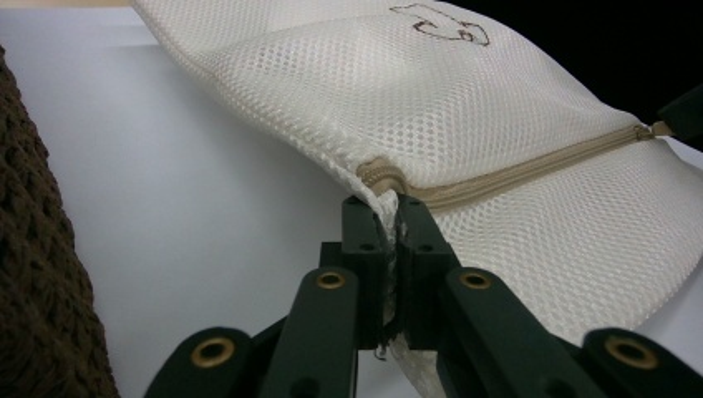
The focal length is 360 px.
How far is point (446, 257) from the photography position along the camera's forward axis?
7.8cm

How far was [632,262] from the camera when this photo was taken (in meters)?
0.171

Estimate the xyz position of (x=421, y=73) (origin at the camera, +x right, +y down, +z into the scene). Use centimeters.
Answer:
(3.7, -6.6, 18.9)

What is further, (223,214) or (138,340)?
(223,214)

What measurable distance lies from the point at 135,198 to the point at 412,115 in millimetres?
146

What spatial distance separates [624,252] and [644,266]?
0.42 inches

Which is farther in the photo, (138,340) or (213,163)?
(213,163)

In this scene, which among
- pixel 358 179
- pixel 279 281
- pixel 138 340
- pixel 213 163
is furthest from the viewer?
pixel 213 163

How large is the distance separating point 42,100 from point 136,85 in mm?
54

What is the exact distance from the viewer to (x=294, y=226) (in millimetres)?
199

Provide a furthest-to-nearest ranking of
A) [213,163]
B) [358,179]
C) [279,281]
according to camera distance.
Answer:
[213,163] > [279,281] > [358,179]

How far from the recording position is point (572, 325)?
5.07 inches

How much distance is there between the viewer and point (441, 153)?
0.492 feet

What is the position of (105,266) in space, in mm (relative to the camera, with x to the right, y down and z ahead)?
(-108, 29, 156)

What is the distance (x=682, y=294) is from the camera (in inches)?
9.26

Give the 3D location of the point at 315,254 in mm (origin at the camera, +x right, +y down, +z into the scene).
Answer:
(-19, 29, 189)

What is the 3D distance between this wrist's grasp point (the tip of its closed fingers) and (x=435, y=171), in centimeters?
4.2

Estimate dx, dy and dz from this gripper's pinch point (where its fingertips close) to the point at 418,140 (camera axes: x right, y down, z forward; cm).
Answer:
(1.8, -3.2, 3.4)

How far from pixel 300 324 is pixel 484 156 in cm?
13.5

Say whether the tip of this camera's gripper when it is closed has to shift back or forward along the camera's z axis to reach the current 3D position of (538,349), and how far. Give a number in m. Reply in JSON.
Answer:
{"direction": "back", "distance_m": 0.060}

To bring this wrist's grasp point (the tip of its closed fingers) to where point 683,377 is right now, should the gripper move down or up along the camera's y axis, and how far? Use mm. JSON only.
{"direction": "down", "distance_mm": 18}

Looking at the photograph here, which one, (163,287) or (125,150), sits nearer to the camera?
(163,287)

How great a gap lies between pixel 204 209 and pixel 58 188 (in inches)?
2.67

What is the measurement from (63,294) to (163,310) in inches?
1.92

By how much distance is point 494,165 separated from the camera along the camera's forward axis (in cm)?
17.0

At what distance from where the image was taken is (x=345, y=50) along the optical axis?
187 mm

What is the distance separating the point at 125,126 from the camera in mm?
221
